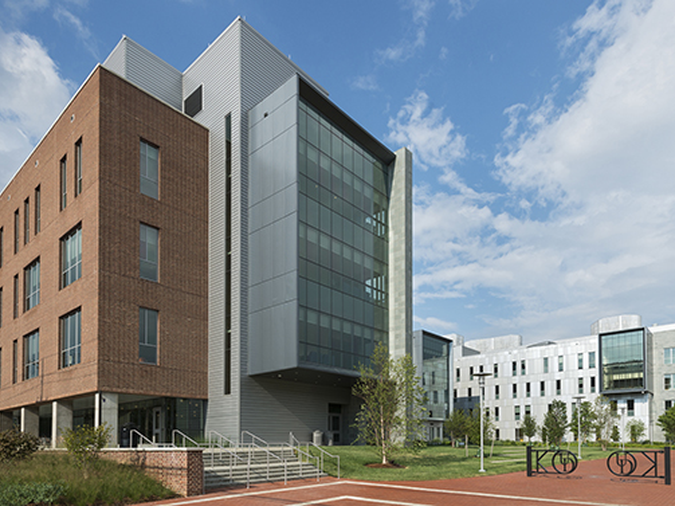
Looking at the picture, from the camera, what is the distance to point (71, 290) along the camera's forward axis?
29.8 m

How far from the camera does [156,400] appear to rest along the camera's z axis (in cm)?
3222

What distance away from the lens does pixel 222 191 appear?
3366 centimetres

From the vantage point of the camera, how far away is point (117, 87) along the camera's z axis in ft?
97.9

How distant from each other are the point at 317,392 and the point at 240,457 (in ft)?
36.0

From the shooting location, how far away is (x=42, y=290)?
33.9 m

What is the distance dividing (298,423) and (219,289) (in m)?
9.13

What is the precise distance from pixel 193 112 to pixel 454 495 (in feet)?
96.2

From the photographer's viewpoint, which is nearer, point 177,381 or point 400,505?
point 400,505

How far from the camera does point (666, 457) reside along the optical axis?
1982 cm

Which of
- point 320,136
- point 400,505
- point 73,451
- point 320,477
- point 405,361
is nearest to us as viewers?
point 400,505

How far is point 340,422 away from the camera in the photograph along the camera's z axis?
123ft

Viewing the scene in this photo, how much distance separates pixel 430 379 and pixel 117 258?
45365 millimetres

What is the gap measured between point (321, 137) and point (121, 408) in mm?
20067

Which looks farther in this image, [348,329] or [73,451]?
[348,329]

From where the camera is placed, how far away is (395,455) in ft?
95.4

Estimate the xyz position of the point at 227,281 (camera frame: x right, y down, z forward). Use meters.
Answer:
(-6.22, 1.60, 32.69)

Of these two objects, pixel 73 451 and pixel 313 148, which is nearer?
pixel 73 451

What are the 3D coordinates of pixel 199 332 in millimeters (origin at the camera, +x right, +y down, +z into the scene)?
(-7582, 4360, 31801)

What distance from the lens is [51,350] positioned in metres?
31.3

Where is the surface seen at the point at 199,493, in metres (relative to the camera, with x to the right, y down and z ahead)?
(-4.48, 7.83, 18.81)

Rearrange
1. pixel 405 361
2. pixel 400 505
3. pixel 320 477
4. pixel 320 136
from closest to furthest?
pixel 400 505
pixel 320 477
pixel 405 361
pixel 320 136

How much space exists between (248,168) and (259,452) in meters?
16.3
